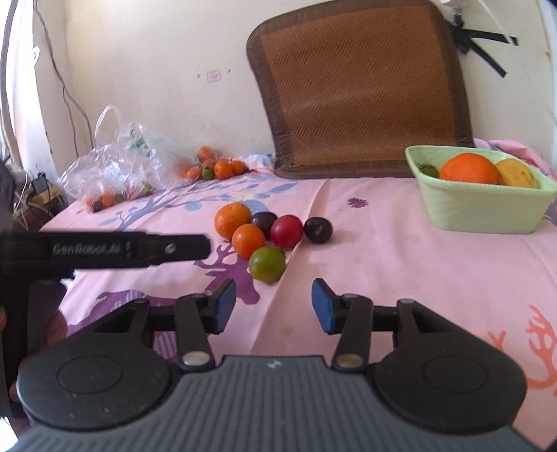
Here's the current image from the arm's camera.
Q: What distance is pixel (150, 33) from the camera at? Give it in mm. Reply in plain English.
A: Roughly 446 mm.
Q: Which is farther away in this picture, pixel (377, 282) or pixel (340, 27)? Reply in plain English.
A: It would be pixel (340, 27).
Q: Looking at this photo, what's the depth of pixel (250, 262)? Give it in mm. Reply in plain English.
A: The camera is 191 mm from pixel (250, 262).
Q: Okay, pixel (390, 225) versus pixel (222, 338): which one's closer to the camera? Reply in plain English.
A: Pixel (222, 338) is in front.
